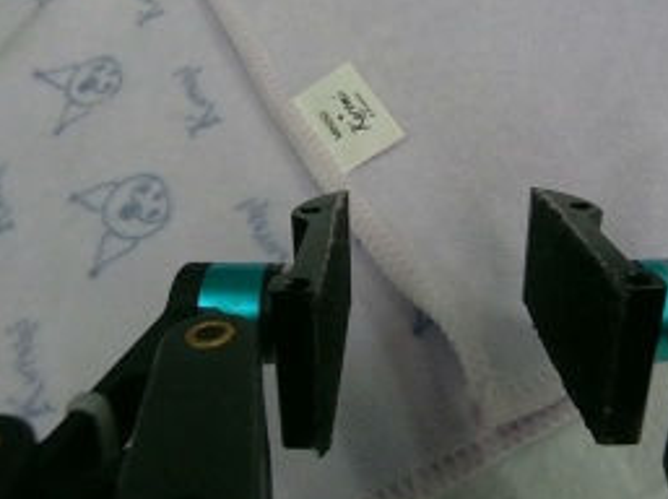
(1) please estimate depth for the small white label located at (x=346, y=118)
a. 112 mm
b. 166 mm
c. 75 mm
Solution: b
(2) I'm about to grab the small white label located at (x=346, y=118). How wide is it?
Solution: 22 mm.
